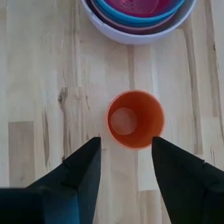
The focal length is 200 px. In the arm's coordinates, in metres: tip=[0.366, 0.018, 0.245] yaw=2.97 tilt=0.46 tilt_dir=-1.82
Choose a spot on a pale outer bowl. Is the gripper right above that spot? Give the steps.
Pale outer bowl: at (128, 37)
Where the gripper would land: (113, 137)
Error right in the picture ≈ 0.023 m
Error up in the picture ≈ 0.143 m
Picture right, in the arm's axes = (cos(yaw), sin(yaw)) = (cos(2.97), sin(2.97)) = (-0.985, 0.171)
Picture up, in the arm's axes = (-sin(yaw), cos(yaw)) = (-0.171, -0.985)
Move = error right × picture right + error up × picture up = 0.023 × (-0.985, 0.171) + 0.143 × (-0.171, -0.985) = (-0.047, -0.137) m
New position = tip + move = (0.366, 0.018) + (-0.047, -0.137) = (0.319, -0.119) m
Distance to move = √((-0.047)² + (-0.137)²) = 0.145 m
Lined up (within 0.02 m)? 0.145 ≥ 0.02, so no
